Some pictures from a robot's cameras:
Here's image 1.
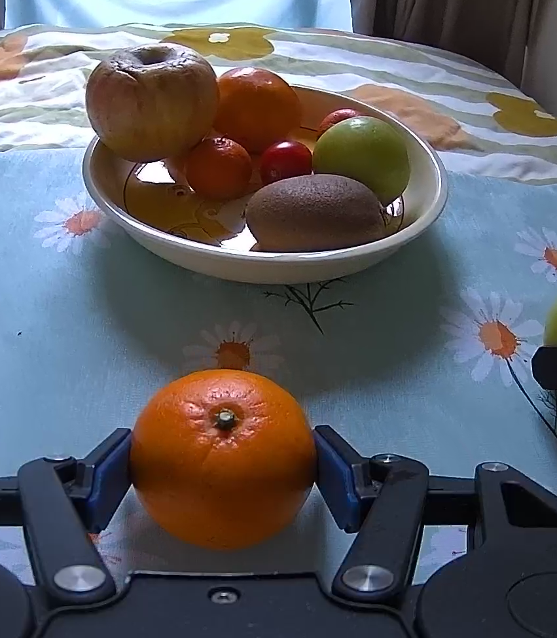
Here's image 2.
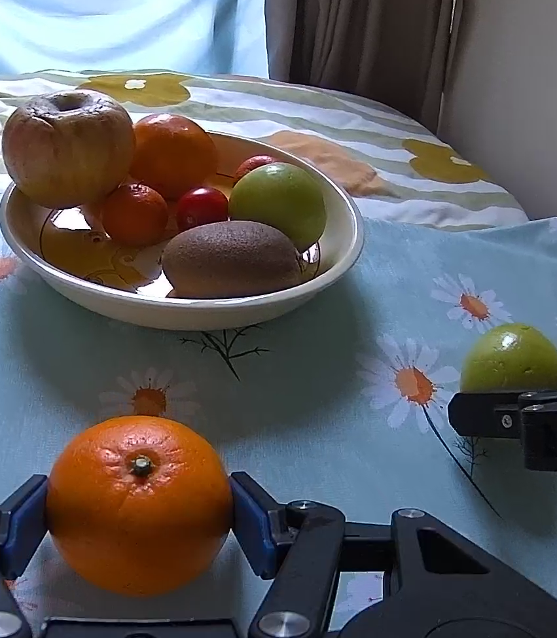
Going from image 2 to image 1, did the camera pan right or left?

left

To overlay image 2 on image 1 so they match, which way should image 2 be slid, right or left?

right

